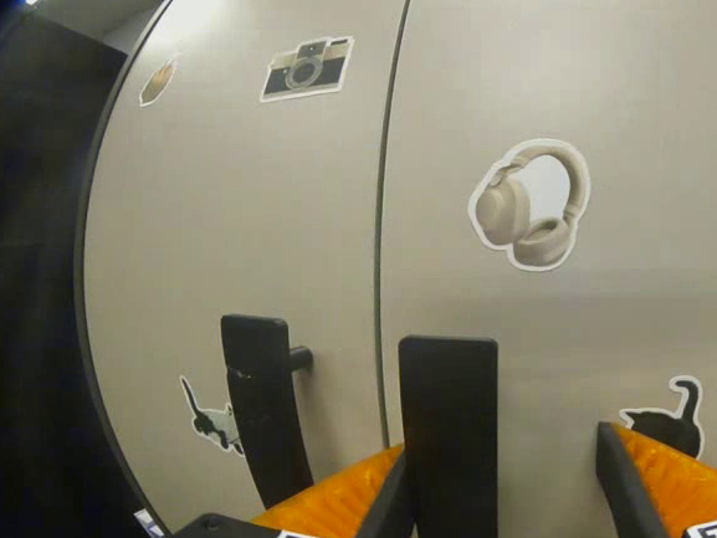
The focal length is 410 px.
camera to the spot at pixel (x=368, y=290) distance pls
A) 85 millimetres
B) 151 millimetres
B)
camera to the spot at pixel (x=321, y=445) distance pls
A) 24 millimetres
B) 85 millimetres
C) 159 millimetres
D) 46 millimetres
C)
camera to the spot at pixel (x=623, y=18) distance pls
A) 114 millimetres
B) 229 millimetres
A)
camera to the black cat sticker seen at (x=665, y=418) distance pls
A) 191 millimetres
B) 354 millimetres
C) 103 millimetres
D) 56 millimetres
C)
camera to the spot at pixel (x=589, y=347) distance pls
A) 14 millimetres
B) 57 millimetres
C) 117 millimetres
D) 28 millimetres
C)
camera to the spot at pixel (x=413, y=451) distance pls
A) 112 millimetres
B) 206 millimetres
A)
